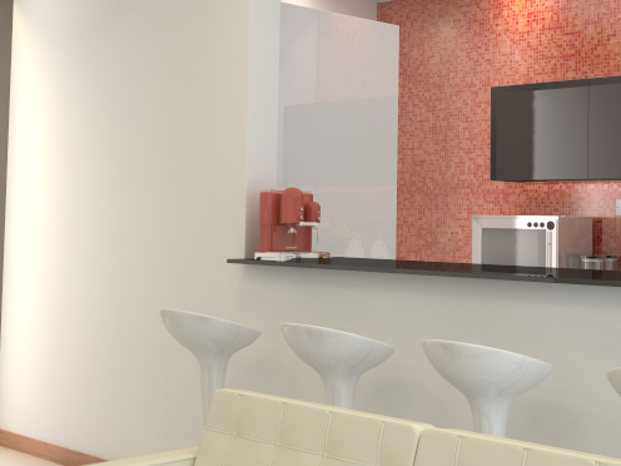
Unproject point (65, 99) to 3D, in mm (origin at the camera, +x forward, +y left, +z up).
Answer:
(6528, 1425, 782)

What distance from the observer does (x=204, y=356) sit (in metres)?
4.85

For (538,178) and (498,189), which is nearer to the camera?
(538,178)

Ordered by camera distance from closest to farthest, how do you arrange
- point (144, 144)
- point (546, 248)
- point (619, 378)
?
point (619, 378), point (144, 144), point (546, 248)

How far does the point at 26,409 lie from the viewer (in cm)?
678

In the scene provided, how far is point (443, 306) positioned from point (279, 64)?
1.84 m

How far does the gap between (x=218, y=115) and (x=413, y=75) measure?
3.52 metres

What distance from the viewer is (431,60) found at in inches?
337

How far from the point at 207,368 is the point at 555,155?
11.0 feet

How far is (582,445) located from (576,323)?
0.42 m

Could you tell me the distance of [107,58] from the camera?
6.21 m

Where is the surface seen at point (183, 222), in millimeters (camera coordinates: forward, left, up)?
(5675, 640, 58)

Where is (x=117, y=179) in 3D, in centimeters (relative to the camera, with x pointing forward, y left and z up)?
(612, 105, 29)

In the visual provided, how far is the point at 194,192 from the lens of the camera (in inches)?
221

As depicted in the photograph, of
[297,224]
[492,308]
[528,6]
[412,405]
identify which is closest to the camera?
[492,308]

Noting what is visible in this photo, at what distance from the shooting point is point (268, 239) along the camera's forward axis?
512 cm

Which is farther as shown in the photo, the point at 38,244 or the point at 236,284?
the point at 38,244

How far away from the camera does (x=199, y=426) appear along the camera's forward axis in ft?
18.2

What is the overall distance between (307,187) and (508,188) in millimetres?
2634

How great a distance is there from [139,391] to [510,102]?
3.28 meters

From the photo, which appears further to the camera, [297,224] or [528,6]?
[528,6]

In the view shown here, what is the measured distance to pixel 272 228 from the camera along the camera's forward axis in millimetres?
5122

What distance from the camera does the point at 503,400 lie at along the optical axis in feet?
12.2
